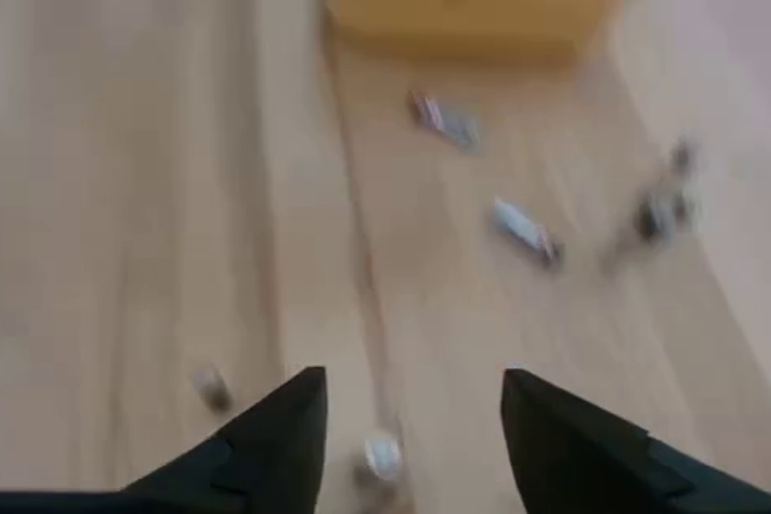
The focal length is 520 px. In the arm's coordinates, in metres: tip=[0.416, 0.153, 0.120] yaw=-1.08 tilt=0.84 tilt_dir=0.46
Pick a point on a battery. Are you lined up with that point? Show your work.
Battery: at (380, 458)
Going straight down, the gripper lands at: (384, 473)
Offset right in the image ≈ -0.002 m
Offset up in the image ≈ 0.007 m
Image right, in the arm's axes = (cos(yaw), sin(yaw)) = (cos(-1.08), sin(-1.08)) = (0.471, -0.882)
Image up, in the arm's axes = (-sin(yaw), cos(yaw)) = (0.882, 0.471)
Move = offset right × image right + offset up × image up = -0.002 × (0.471, -0.882) + 0.007 × (0.882, 0.471) = (0.005, 0.005) m
Target = tip + move = (0.416, 0.153) + (0.005, 0.005) = (0.421, 0.158) m
Length of the move = √(0.005² + 0.005²) = 0.007 m
Lined up (within 0.02 m)? 0.007 < 0.02, so yes
